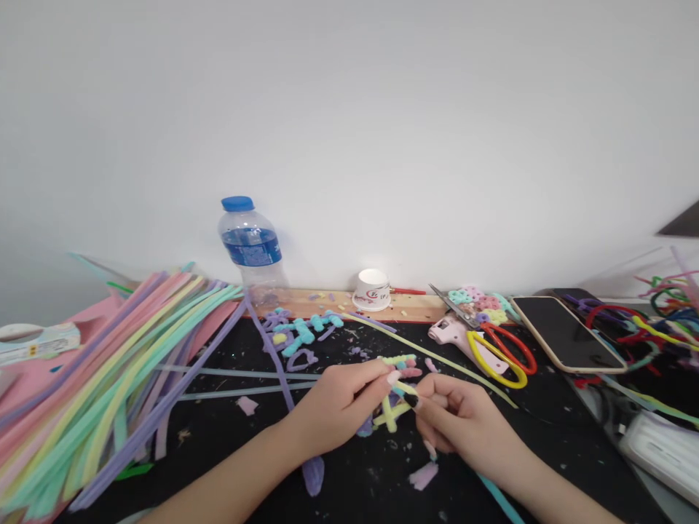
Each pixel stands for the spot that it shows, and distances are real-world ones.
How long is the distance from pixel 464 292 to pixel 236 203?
15.73 inches

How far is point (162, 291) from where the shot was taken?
369 mm

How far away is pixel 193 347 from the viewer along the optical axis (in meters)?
0.335

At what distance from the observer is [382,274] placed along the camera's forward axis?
1.239 ft

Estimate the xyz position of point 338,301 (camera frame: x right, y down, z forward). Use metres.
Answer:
(-0.016, 0.095, 0.414)

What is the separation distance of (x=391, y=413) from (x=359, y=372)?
5.8cm

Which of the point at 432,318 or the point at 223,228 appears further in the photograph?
the point at 432,318

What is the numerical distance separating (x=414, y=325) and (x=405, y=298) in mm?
77

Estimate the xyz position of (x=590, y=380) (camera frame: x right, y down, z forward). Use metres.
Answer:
(0.309, 0.202, 0.255)

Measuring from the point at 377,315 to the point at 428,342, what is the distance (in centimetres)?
9.6

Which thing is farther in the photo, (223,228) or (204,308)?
(204,308)

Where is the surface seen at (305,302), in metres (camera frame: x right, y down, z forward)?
(-0.074, 0.095, 0.418)

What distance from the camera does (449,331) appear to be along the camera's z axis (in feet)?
1.055

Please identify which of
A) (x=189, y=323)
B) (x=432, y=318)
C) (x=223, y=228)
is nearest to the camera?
(x=223, y=228)

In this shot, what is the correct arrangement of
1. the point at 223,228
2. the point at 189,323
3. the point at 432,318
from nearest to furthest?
1. the point at 223,228
2. the point at 189,323
3. the point at 432,318

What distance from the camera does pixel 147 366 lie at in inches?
11.09

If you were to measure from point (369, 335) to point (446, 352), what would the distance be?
0.116 meters

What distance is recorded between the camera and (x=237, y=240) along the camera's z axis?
1.129 feet

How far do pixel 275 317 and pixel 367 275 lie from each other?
163 mm

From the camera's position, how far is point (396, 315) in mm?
381

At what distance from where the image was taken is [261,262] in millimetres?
324

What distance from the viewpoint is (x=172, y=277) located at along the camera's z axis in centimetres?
39.4
